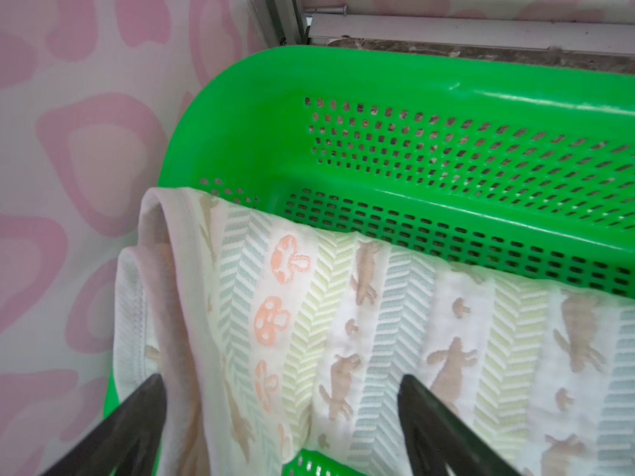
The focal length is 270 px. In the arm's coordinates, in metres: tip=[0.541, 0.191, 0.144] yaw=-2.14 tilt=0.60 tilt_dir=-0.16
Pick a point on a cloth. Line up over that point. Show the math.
Cloth: at (317, 313)
Where the gripper would land: (311, 329)
Error right in the image ≈ 0.004 m
Error up in the image ≈ 0.010 m
Image right, in the arm's axes = (cos(yaw), sin(yaw)) = (cos(-2.14), sin(-2.14)) = (-0.539, -0.842)
Image up, in the arm's axes = (-sin(yaw), cos(yaw)) = (0.842, -0.539)
Move = error right × image right + error up × image up = 0.004 × (-0.539, -0.842) + 0.010 × (0.842, -0.539) = (0.006, -0.009) m
Goal = tip + move = (0.541, 0.191) + (0.006, -0.009) = (0.547, 0.182) m
Length of the move = √(0.006² + (-0.009)²) = 0.011 m
Lined up before moving (within 0.02 m)? 0.011 < 0.02, so yes
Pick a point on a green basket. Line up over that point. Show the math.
Green basket: at (497, 166)
Where the gripper would land: (311, 329)
Error right in the image ≈ 0.105 m
Error up in the image ≈ 0.091 m
Image right, in the arm's axes = (cos(yaw), sin(yaw)) = (cos(-2.14), sin(-2.14)) = (-0.539, -0.842)
Image up, in the arm's axes = (-sin(yaw), cos(yaw)) = (0.842, -0.539)
Move = error right × image right + error up × image up = 0.105 × (-0.539, -0.842) + 0.091 × (0.842, -0.539) = (0.020, -0.137) m
Goal = tip + move = (0.541, 0.191) + (0.020, -0.137) = (0.561, 0.054) m
Length of the move = √(0.020² + (-0.137)²) = 0.138 m
Lined up before moving (within 0.02 m)? 0.138 ≥ 0.02, so no
